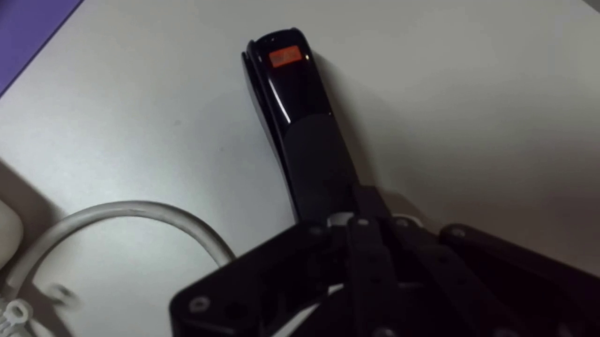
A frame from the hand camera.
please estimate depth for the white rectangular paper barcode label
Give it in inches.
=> can't see any white rectangular paper barcode label
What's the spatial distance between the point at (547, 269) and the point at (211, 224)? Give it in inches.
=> 6.4
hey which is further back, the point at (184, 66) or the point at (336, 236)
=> point at (184, 66)
